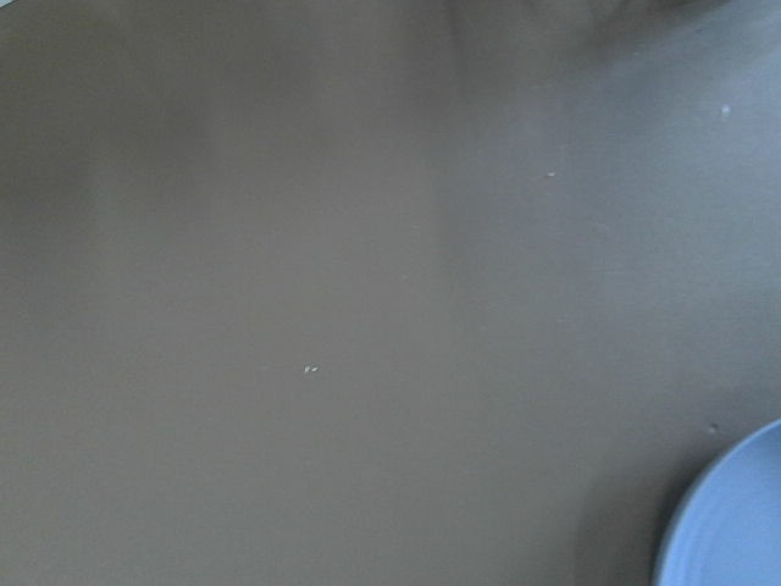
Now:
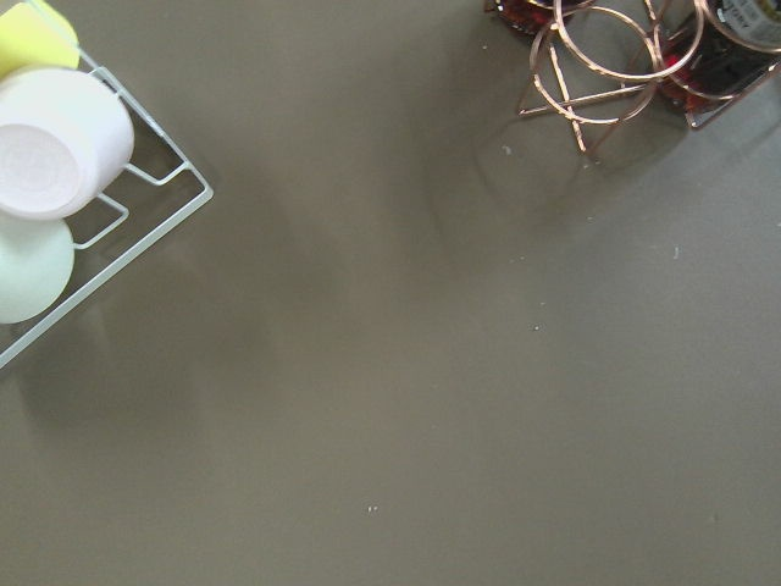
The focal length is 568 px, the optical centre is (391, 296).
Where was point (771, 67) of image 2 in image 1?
out of view
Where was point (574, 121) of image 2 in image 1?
out of view
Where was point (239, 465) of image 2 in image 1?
[137, 288]
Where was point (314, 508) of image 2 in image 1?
[233, 358]
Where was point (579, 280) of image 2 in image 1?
[609, 126]
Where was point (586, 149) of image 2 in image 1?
out of view
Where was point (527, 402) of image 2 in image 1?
[527, 263]
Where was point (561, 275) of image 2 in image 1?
[590, 116]
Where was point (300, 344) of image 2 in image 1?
[244, 143]
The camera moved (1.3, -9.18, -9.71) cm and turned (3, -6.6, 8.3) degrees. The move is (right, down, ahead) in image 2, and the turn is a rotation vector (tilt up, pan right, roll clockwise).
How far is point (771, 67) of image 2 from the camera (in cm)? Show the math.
Match in image 1: out of view, so can't triangulate
Depth by eye ≈ 36.3 cm
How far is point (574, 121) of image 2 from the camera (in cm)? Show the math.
Match in image 1: out of view, so can't triangulate
Depth by eye ≈ 43.6 cm
